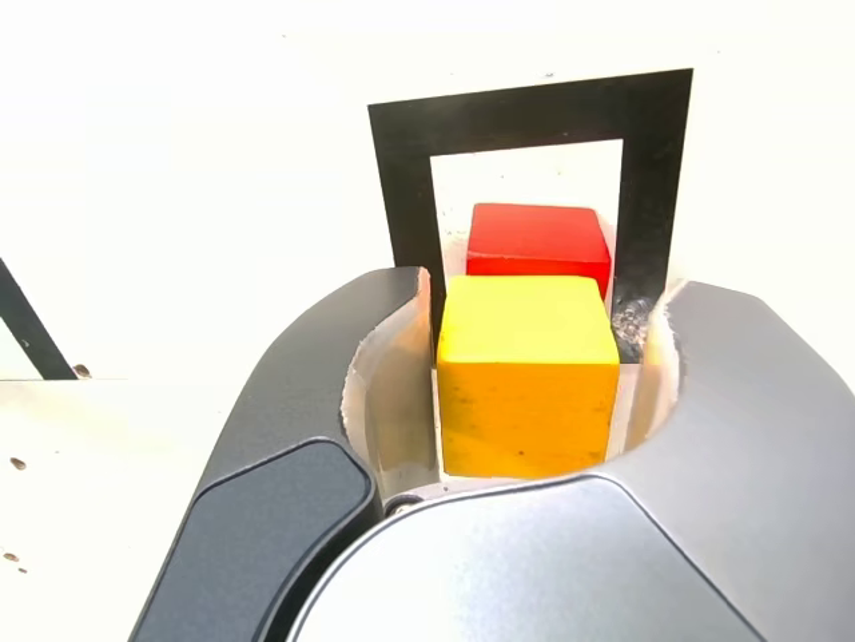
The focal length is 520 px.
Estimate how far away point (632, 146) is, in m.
0.163
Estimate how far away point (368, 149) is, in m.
0.174
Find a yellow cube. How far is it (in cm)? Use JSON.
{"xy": [528, 373], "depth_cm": 11.3}
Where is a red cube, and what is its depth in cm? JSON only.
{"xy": [537, 240], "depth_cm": 15.5}
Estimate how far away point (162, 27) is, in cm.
16.2
